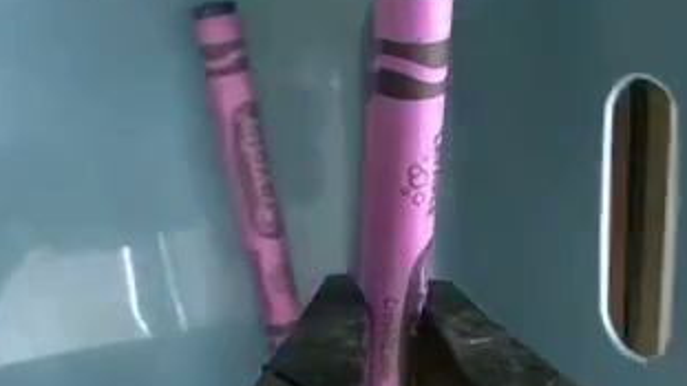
[request] Is point column 652, row 226 farther from the camera than point column 135, row 151, or is it the other way around? Reply in plain English.
[reply] Looks like point column 135, row 151.
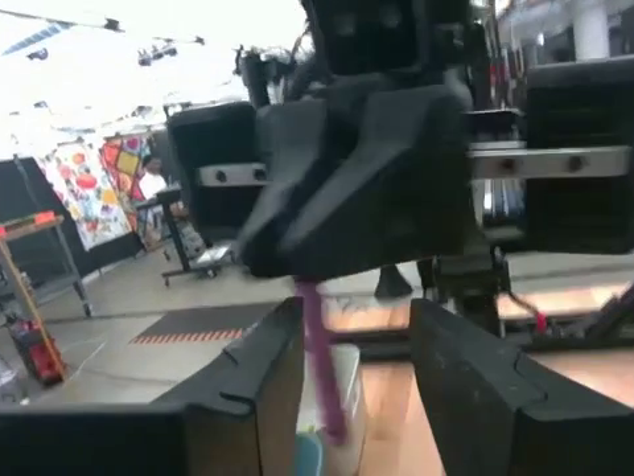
[request] Is point column 130, row 134 farther from the camera than point column 322, row 450, or is it the other way around? Reply in plain English.
[reply] Looks like point column 130, row 134.
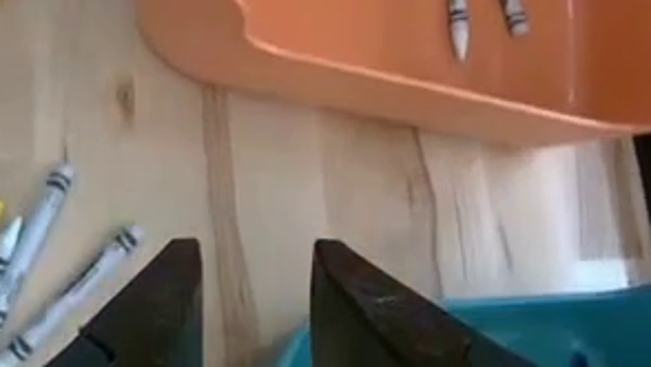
[request] Is point column 286, row 162 farther from the camera than point column 317, row 74, or is it the other way around? Reply in plain English.
[reply] Looks like point column 286, row 162.
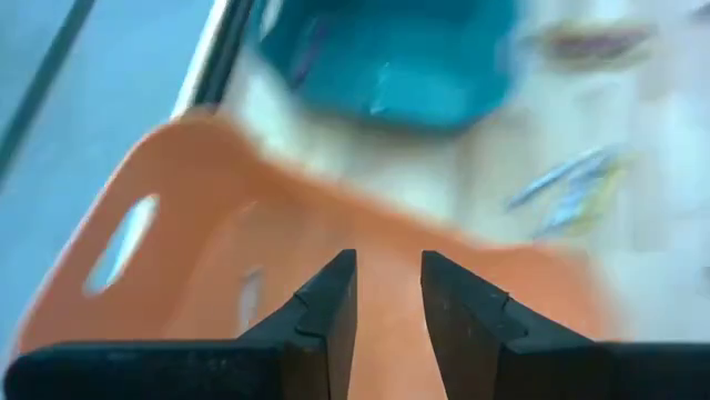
[request] Is point column 269, row 172 farther from the camera than point column 323, row 115, or is it the other way around? Reply in plain English.
[reply] Looks like point column 323, row 115.
